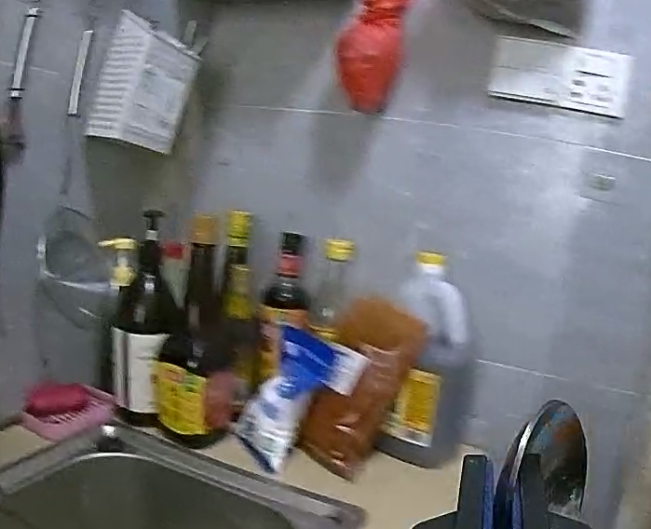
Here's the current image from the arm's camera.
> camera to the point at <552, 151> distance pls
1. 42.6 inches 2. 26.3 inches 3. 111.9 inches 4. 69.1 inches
2
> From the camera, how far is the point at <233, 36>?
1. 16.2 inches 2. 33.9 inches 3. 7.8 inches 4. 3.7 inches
2
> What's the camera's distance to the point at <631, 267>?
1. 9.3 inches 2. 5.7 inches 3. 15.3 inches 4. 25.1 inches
4
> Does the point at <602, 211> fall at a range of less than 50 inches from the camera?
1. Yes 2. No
1
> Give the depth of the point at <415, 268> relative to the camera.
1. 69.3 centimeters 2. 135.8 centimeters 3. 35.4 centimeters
1
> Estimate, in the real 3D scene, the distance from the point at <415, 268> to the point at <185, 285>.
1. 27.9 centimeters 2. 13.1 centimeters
1
